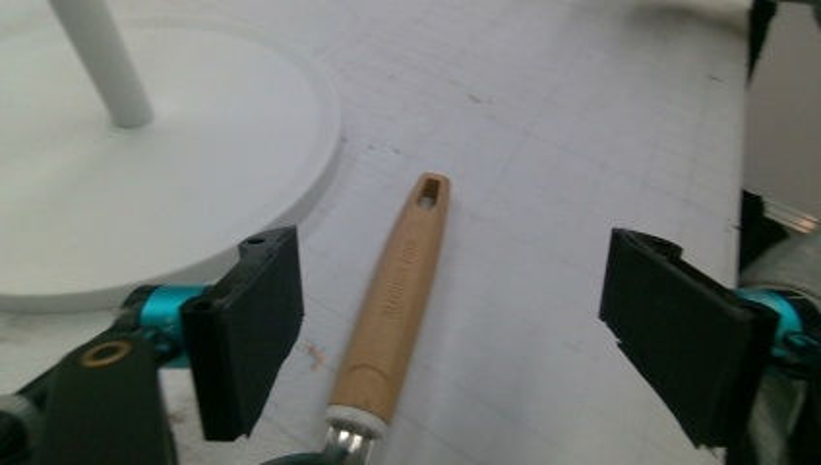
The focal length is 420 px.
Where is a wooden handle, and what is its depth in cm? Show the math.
Position in the image: (380, 345)
Opposite edges: (371, 286), (425, 304)
Size in the image = √((425 − 371)² + (304 − 286)²) = 57 px
True size ≈ 2.1 cm
Depth = focal length × true size / size in the image = 420 × 2.1 / 57 = 15.5 cm
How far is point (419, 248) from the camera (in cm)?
17.3
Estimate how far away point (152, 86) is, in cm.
23.1
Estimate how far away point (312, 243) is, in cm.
19.0
